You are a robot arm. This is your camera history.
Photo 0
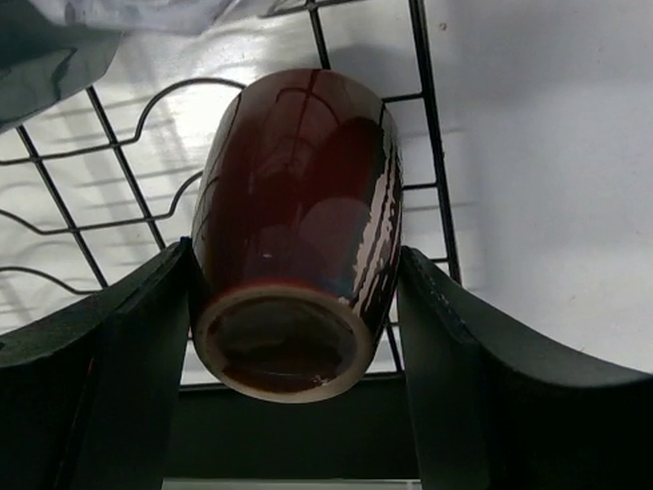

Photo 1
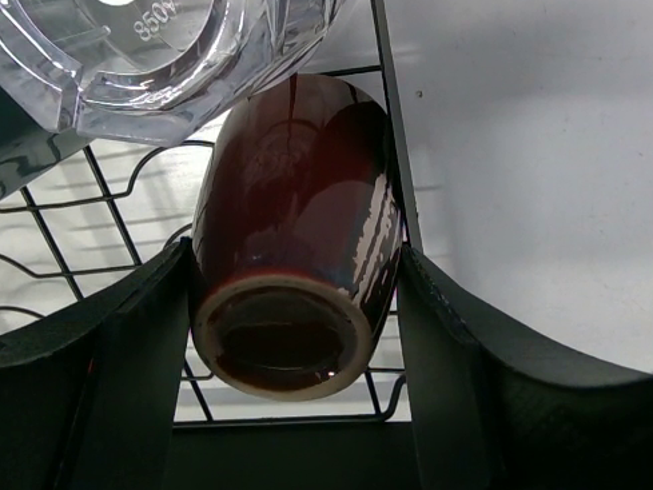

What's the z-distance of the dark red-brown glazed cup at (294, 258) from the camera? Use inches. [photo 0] about 4.4 inches
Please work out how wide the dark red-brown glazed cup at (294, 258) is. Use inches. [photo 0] about 2.1 inches
